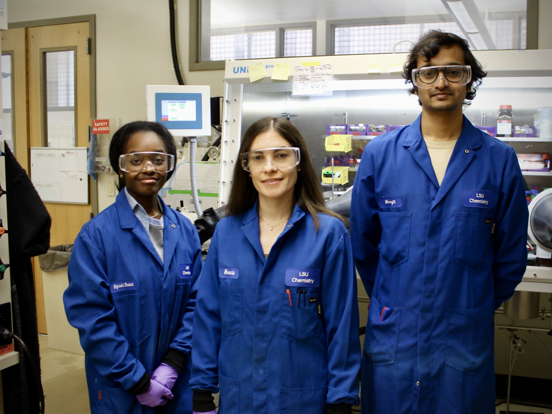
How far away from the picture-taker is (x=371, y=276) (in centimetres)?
162

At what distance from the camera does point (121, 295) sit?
1.39 meters

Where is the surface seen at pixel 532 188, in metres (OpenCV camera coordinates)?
(1.47, -0.11, 2.63)

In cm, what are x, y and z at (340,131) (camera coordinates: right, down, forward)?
(40, -46, 281)

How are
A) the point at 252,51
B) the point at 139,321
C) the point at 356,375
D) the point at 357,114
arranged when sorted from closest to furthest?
the point at 356,375
the point at 139,321
the point at 357,114
the point at 252,51

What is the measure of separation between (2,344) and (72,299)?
530mm

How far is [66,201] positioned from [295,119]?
7.02ft

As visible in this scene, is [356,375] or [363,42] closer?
[356,375]

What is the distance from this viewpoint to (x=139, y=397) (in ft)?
4.49

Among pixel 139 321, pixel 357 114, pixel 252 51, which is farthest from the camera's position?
pixel 252 51

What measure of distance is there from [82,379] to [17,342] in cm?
154

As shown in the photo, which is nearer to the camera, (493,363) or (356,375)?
(356,375)

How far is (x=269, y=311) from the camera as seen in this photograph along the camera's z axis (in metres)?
1.22

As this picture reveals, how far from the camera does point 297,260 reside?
123 centimetres

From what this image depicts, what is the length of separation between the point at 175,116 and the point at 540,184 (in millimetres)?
2145

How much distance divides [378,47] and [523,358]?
2.24 meters

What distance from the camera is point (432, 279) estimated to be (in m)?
1.34

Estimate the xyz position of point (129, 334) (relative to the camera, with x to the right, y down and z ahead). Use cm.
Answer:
(-45, 39, 140)

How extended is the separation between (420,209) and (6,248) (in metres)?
1.44

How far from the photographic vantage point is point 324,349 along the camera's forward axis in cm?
124

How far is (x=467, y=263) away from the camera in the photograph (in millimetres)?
1339

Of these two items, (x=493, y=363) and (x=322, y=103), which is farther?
(x=322, y=103)

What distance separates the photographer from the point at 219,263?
129 cm
